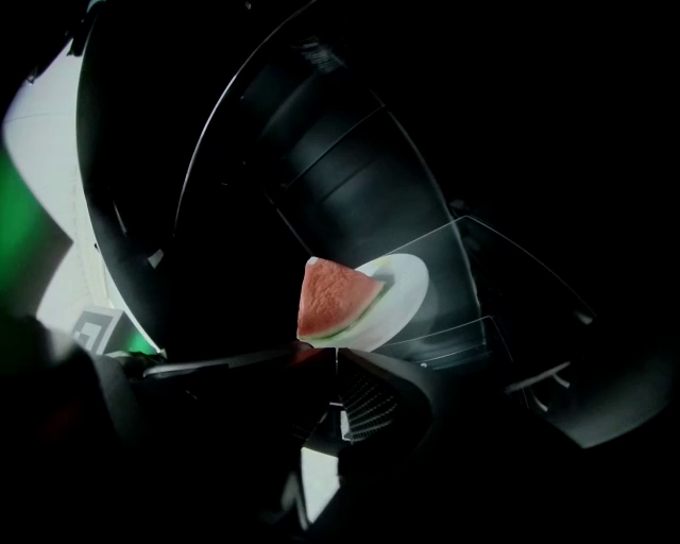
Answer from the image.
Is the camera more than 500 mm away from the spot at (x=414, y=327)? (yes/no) No.
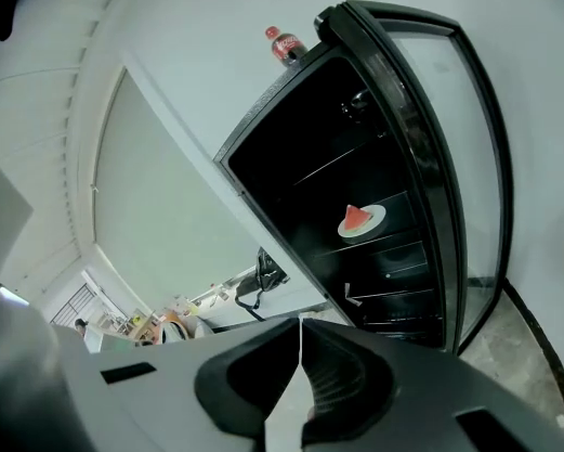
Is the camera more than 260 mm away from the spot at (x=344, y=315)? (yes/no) Yes.
